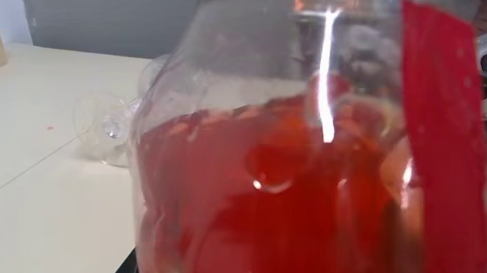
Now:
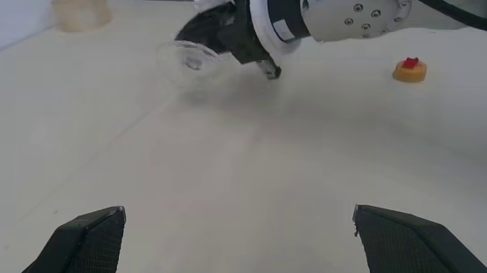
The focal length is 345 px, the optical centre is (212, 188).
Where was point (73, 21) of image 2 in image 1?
out of view
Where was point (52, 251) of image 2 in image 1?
on the gripper
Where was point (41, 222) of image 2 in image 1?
out of view
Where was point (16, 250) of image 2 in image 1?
out of view
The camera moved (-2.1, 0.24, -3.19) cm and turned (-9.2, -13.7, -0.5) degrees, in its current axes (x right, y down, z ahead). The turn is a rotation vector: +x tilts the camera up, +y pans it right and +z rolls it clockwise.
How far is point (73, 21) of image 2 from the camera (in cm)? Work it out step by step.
Match in image 1: out of view, so can't triangulate
Estimated depth ≈ 61.6 cm
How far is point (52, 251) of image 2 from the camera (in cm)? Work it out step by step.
Match in image 1: it moves with the camera, so can't triangulate
Estimated depth ≈ 7.0 cm
